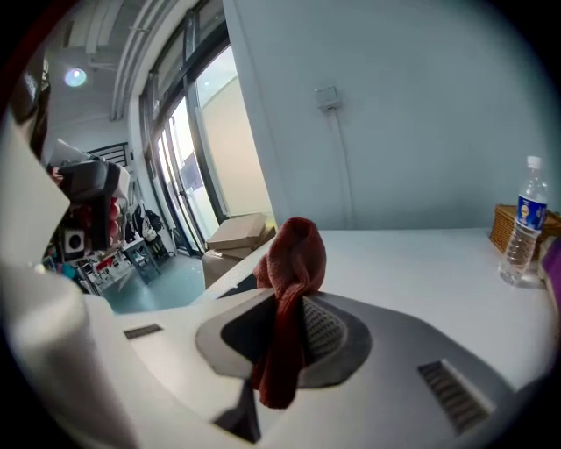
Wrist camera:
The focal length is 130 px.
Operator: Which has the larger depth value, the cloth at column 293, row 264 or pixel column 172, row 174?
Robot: Pixel column 172, row 174.
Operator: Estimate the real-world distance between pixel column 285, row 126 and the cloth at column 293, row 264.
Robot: Approx. 56.7 cm.
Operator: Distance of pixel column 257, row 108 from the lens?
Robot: Approx. 47.4 cm.
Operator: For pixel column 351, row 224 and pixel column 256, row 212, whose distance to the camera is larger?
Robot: Pixel column 256, row 212.
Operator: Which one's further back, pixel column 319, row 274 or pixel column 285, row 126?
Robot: Pixel column 285, row 126.
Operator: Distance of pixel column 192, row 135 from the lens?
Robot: Approx. 107.8 cm.
